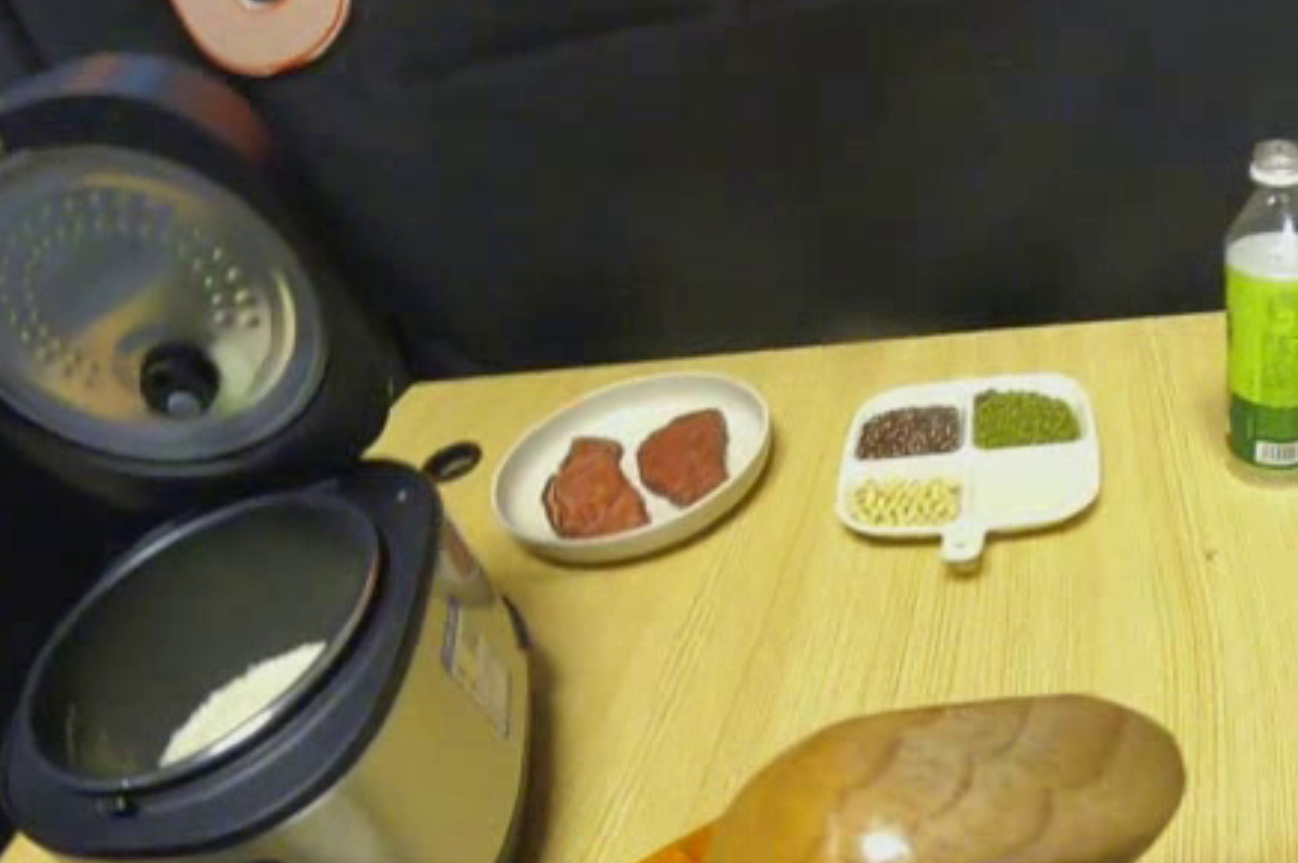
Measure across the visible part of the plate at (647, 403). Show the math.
True span ≈ 20.4 cm
Edges: (495, 514), (769, 422)
Span in the image = √((769 − 495)² + (514 − 422)²) = 289 px
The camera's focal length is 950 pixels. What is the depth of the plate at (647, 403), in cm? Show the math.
Depth = focal length × true span / span in the image = 950 × 20.4 / 289 = 67.1 cm
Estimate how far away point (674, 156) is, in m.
0.724
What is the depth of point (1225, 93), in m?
0.595
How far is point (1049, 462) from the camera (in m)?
0.545
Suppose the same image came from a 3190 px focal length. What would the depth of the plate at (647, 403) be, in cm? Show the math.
Depth = focal length × true span / span in the image = 3190 × 20.4 / 289 = 225.2 cm
